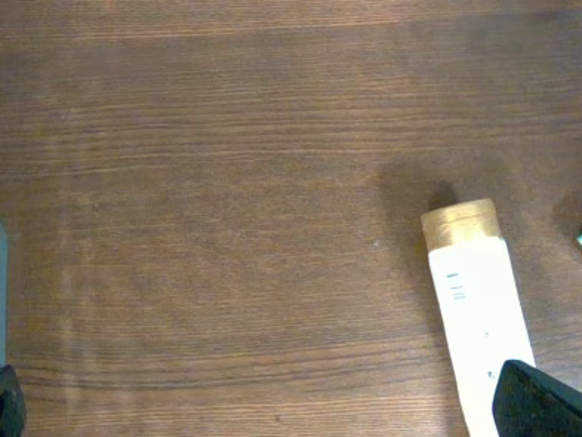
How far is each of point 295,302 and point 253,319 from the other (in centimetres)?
3.2

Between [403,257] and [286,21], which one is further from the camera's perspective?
[286,21]

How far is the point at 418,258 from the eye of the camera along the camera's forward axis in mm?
356

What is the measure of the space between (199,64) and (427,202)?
206mm

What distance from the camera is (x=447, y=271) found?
12.55 inches

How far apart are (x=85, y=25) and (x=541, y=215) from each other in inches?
15.15

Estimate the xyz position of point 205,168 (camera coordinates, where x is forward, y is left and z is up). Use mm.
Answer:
(364, 66, 38)

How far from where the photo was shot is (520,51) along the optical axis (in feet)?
1.26

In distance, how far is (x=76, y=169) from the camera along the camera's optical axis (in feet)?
1.19

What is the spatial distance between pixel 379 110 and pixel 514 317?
0.17 m

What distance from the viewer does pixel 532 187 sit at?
0.37 metres

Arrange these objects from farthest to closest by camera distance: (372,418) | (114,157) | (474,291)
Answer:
(114,157) > (372,418) > (474,291)

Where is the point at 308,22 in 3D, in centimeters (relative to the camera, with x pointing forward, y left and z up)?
(38.6, -1.4, 15.6)

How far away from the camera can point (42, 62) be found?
0.38 m

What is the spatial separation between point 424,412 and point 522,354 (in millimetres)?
78

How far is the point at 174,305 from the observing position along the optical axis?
13.65 inches

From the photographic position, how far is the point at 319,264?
0.35m

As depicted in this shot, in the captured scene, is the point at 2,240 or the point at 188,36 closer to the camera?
the point at 2,240

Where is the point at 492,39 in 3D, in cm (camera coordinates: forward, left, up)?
(38.6, -15.8, 14.1)

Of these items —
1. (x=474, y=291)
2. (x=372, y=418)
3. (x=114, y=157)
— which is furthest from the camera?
(x=114, y=157)

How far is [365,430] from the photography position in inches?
13.23

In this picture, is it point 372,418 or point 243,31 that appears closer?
point 372,418

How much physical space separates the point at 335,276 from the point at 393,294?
43 mm
